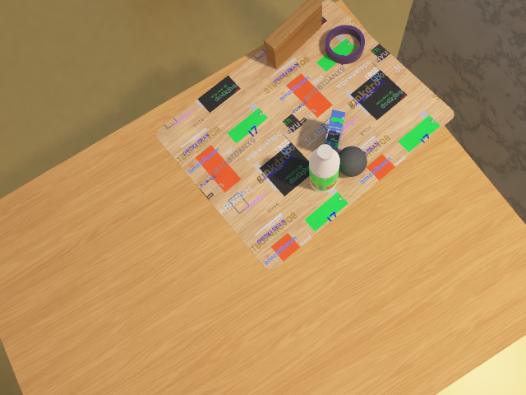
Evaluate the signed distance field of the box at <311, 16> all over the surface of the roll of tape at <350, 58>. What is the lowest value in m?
about 0.034 m
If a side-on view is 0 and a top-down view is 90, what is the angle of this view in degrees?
about 72 degrees
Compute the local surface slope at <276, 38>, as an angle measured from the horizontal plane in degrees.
about 1 degree
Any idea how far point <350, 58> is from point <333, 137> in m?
about 0.248 m
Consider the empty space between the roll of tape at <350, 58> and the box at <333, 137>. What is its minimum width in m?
about 0.168 m
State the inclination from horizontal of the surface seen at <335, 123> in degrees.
about 0 degrees
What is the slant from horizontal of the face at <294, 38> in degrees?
about 90 degrees
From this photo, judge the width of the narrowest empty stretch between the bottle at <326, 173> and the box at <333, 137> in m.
about 0.025 m
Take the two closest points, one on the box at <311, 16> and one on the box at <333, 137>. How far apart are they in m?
about 0.203 m
